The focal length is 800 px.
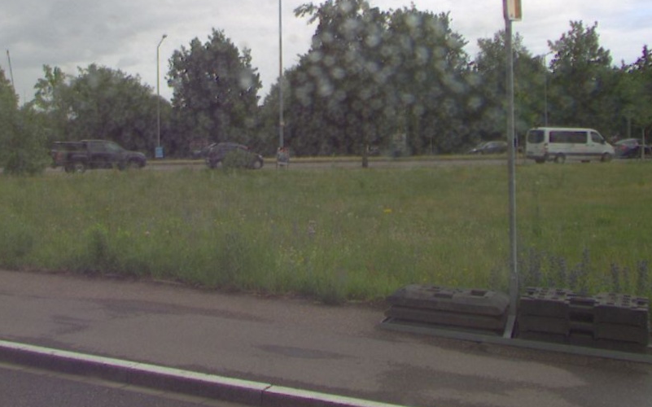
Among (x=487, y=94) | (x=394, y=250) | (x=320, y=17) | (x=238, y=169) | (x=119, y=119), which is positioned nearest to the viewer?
(x=394, y=250)

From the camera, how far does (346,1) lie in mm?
45680

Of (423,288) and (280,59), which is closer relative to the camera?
(423,288)

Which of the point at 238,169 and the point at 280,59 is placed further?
the point at 280,59

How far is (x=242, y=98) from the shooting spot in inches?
2699

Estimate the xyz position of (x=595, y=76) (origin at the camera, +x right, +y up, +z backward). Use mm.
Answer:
(25536, 11973, -82924)

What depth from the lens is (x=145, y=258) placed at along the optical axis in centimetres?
841

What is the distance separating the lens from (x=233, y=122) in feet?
252

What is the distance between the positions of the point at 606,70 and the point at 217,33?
39426 millimetres

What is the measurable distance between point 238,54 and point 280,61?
27.6 m

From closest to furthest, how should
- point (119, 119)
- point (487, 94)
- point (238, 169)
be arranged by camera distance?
point (238, 169), point (119, 119), point (487, 94)

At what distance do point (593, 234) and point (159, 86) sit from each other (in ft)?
189

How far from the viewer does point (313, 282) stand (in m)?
7.42

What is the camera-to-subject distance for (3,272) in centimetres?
856

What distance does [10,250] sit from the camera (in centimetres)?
903

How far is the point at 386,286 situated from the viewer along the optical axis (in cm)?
743

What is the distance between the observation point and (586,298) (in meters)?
6.09

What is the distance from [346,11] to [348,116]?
97.9ft

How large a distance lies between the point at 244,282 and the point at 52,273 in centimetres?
233

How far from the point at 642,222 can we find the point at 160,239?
930 centimetres

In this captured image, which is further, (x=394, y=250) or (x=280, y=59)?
(x=280, y=59)

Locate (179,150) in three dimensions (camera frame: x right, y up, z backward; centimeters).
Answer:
(-1359, 468, -7287)

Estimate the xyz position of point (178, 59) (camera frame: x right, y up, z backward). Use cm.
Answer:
(-1266, 1196, -6736)
